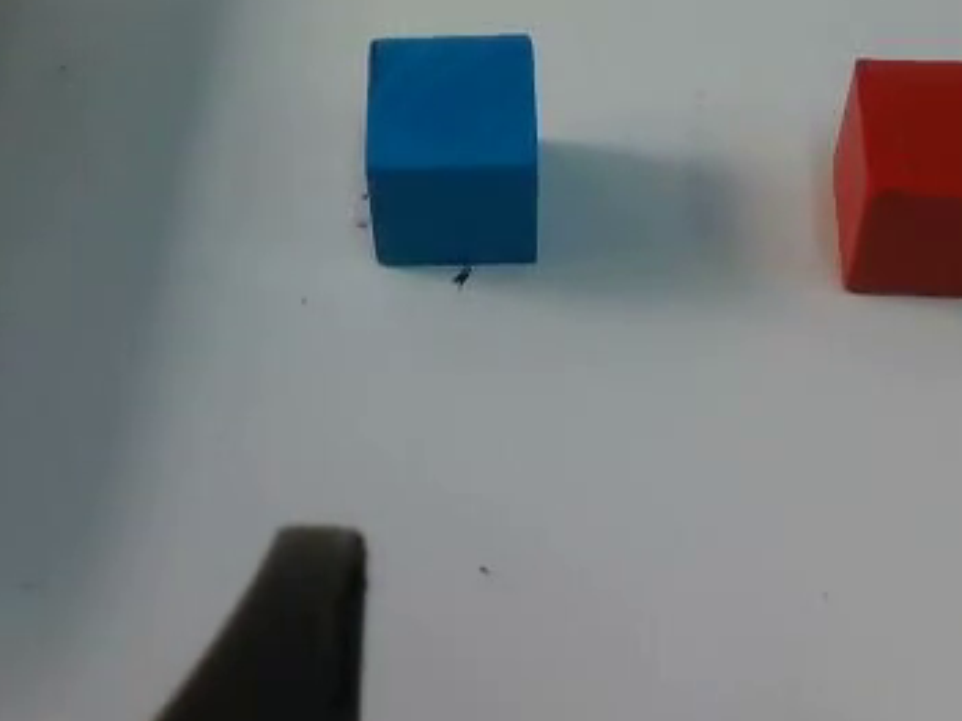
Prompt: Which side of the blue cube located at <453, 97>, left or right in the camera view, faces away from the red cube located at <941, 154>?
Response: left

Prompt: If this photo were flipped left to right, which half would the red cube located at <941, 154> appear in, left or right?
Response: left

